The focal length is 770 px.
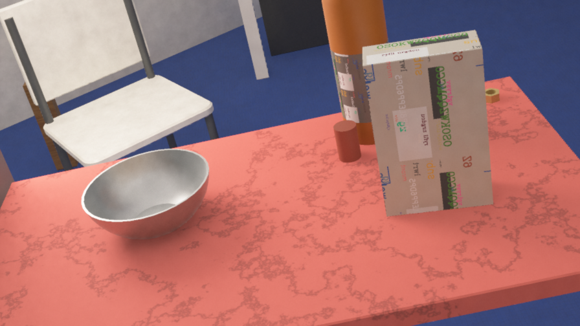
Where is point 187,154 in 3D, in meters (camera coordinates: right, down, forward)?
(-0.155, -0.012, 1.157)

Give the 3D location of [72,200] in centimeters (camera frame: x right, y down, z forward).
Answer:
(-35.0, 6.0, 123.3)

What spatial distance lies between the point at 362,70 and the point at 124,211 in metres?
0.413

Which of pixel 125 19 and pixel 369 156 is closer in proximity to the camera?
pixel 369 156

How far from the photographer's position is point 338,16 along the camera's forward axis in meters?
1.099

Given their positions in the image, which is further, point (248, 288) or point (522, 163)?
point (522, 163)

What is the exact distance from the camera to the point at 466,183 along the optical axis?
993 mm

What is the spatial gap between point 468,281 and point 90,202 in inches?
21.63

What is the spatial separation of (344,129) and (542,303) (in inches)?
44.43

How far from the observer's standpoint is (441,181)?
3.260ft

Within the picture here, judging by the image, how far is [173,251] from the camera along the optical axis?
1056mm

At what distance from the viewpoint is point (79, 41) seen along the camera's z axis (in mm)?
2467

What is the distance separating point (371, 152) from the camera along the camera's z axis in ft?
3.873

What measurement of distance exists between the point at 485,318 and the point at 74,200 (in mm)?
1209

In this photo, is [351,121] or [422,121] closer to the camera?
[422,121]

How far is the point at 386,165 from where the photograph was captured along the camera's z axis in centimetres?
98.7

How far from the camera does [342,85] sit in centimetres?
116.6
